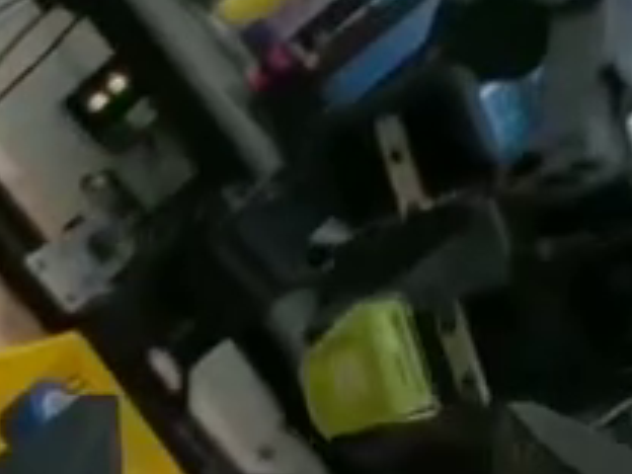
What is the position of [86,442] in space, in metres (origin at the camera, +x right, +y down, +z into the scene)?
(-0.022, 0.020, 0.092)

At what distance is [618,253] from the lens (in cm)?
33.1

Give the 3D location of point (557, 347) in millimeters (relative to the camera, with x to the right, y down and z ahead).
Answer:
(79, 37, 333)

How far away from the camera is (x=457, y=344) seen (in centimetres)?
33.9

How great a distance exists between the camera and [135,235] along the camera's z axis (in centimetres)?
68.2

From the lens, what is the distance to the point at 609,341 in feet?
1.08

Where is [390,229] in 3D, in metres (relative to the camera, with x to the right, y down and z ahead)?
(0.025, -0.002, 0.344)

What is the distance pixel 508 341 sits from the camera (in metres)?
0.34

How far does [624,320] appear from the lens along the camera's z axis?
0.33 m

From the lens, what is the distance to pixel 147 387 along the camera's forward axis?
0.69 meters

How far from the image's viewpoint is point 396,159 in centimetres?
36.3

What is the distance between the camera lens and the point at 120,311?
25.94 inches
